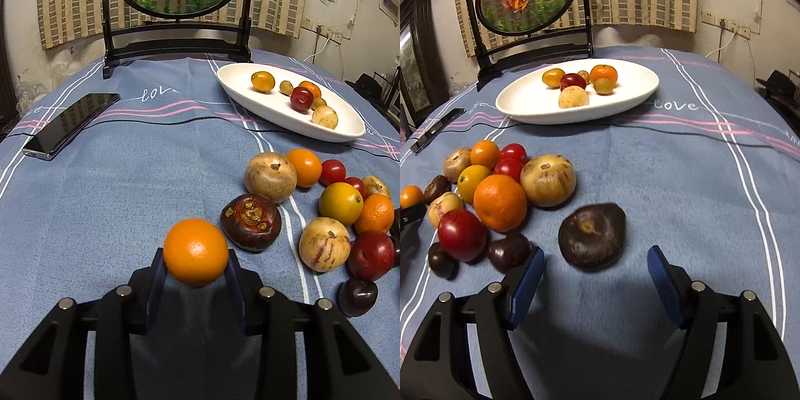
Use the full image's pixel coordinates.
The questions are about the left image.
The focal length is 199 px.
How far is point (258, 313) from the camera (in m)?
0.066
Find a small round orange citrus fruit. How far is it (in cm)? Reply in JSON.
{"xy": [196, 251], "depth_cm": 9.6}
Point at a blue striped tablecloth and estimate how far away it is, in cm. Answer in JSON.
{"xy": [98, 209], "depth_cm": 14.5}
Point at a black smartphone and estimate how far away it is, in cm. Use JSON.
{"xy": [71, 125], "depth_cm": 20.9}
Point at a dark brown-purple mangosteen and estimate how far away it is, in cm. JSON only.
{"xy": [251, 222], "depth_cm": 12.3}
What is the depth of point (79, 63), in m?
0.821
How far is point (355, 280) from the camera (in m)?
0.096
